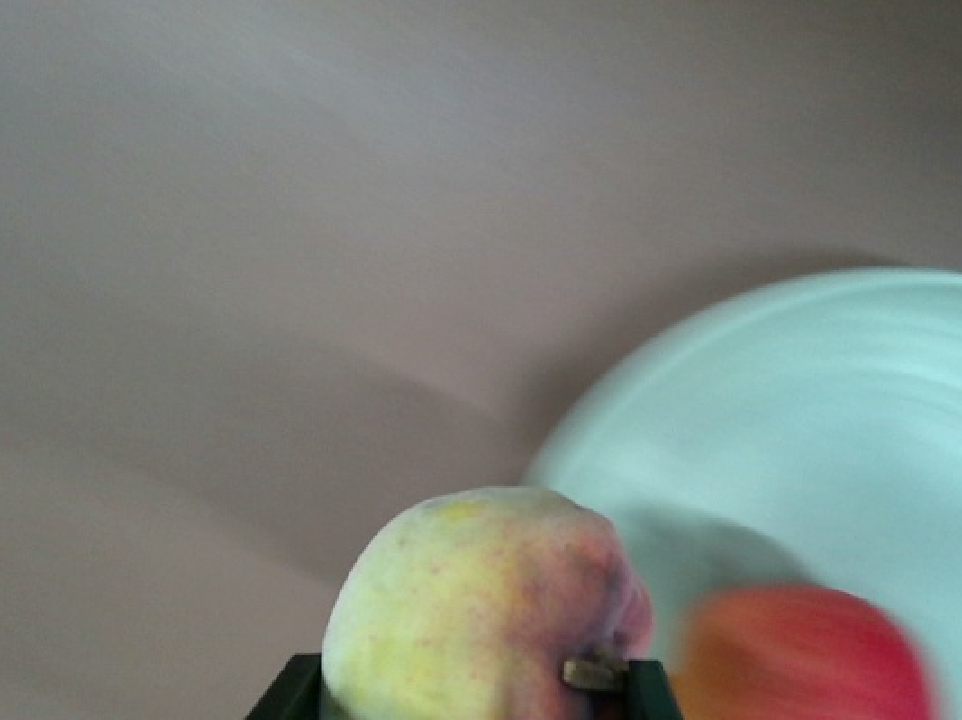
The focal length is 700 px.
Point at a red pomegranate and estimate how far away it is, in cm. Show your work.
Location: (809, 693)
Opposite edges: (676, 665), (936, 711)
Size in the image = √((936 − 676)² + (711 − 665)²) = 264 px
Physical size ≈ 8.0 cm
Distance from the camera = focal length × physical size ÷ size in the image = 700 × 8.0 ÷ 264 = 21.2 cm
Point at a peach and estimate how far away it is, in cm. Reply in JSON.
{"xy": [478, 674], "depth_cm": 12.5}
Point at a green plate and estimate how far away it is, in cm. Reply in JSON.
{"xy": [919, 413], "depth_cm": 22.2}
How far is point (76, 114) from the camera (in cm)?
22.2
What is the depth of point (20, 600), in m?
0.27
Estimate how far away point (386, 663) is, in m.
0.13
